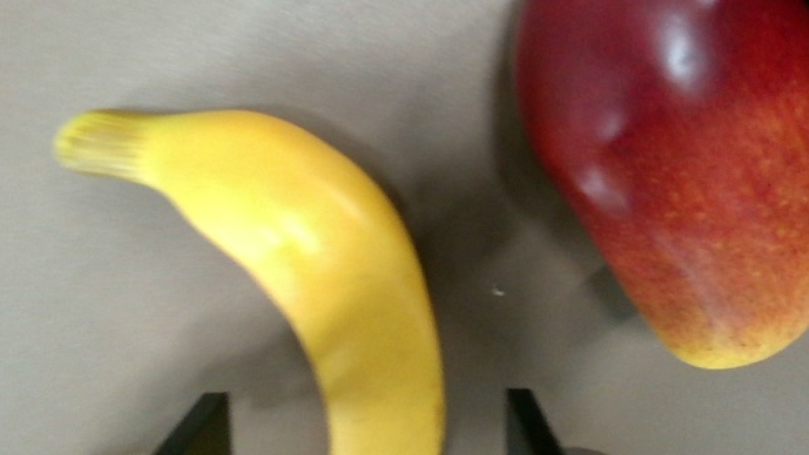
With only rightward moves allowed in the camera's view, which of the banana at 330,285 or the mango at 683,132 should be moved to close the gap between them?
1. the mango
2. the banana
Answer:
2
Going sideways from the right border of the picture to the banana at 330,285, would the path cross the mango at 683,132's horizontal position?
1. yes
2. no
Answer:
1
